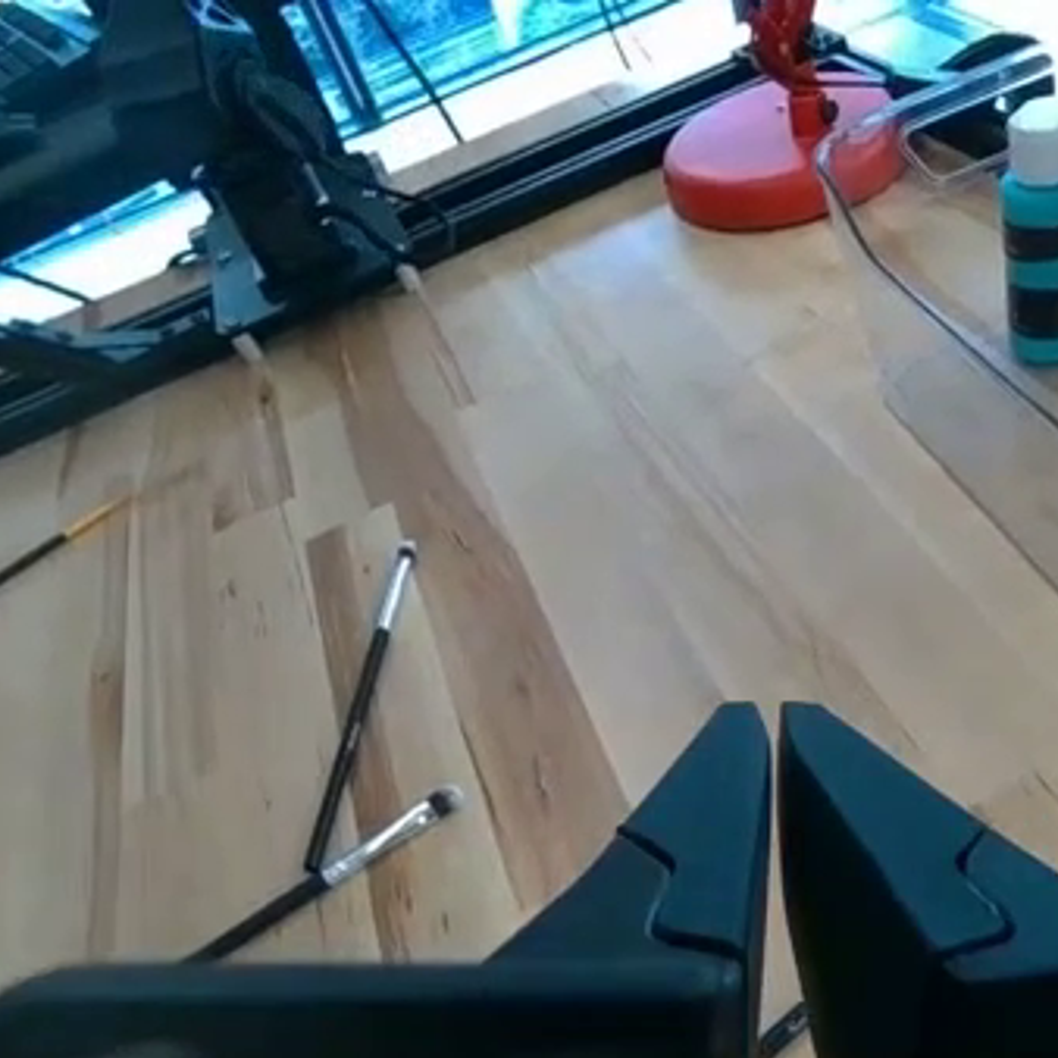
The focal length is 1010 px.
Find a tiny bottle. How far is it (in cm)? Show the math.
Position in the image: (1047, 186)
Opposite edges: (1050, 98), (1050, 364)
Apparent span = 364 - 98 = 266 px
Physical span ≈ 10.4 cm
Distance = focal length * physical span / apparent span = 1010 * 10.4 / 266 = 39.5 cm
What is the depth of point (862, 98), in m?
0.567
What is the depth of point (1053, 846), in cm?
28.0
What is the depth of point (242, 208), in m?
0.583
